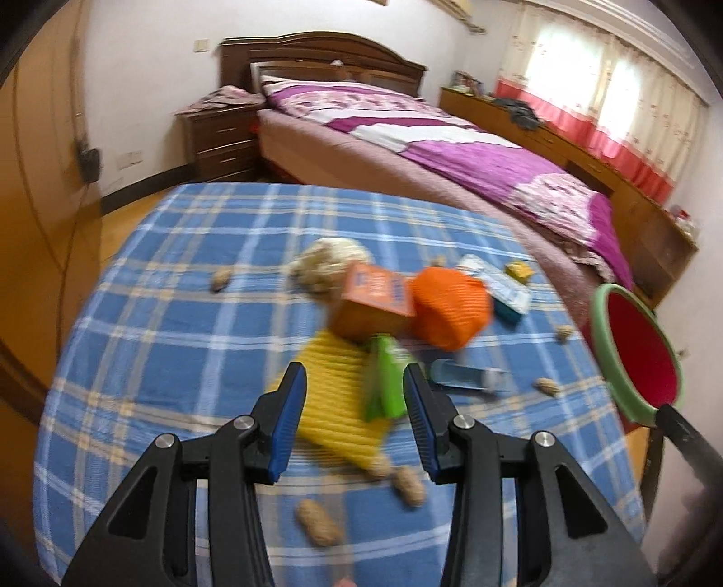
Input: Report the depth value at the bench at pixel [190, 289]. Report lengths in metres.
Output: 0.223 m
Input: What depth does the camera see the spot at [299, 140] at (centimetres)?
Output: 114.1 cm
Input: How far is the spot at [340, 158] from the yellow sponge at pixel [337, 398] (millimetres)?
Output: 1059 mm
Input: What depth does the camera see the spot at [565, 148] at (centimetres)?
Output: 192.3 cm
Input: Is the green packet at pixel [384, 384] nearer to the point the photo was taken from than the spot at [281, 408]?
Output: no
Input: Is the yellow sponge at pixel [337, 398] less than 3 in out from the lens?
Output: no
